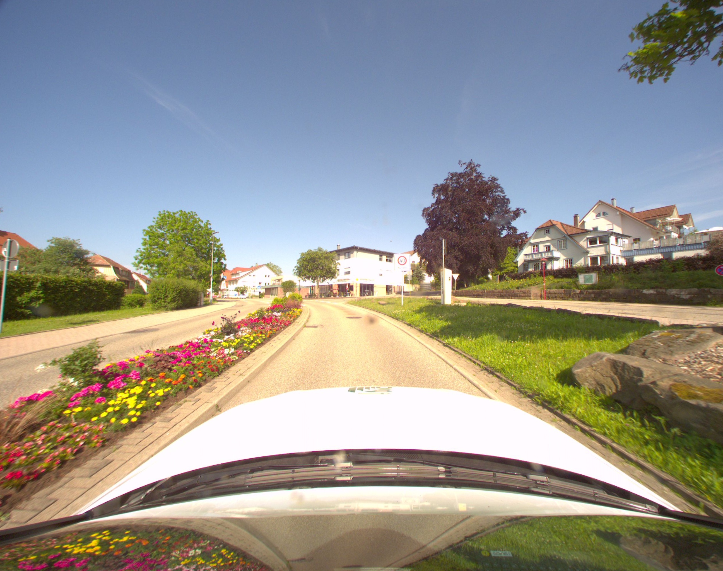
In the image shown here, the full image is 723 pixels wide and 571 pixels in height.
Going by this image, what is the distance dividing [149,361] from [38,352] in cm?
585

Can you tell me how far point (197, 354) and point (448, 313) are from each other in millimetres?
8063

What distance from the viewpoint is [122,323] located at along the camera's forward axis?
1236cm

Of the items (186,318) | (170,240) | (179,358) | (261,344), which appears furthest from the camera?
(170,240)

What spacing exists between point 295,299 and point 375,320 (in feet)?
28.8

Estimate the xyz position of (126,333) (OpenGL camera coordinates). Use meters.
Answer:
(-9.04, -1.83, -10.18)

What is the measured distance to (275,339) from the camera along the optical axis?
738 cm

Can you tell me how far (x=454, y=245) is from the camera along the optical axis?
36799 mm

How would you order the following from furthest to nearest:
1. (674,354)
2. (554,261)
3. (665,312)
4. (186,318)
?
(554,261) → (186,318) → (665,312) → (674,354)

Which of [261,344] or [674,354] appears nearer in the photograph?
[674,354]

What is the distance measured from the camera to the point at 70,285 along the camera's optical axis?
50.4 feet

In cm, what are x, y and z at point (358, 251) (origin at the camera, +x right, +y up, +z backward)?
(-146, 578, -4899)

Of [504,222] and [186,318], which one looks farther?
[504,222]

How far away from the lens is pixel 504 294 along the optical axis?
26.4 meters

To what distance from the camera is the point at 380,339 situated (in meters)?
7.73

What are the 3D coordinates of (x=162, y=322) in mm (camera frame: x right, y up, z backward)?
(-9892, -1866, -13127)

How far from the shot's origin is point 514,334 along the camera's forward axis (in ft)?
19.8

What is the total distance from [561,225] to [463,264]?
1815 centimetres

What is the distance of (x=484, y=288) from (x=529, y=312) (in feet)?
73.8

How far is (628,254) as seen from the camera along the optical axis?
34.8m

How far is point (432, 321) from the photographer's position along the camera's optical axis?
29.9 ft

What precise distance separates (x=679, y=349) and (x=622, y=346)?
0.55 m

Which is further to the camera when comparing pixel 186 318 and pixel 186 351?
pixel 186 318
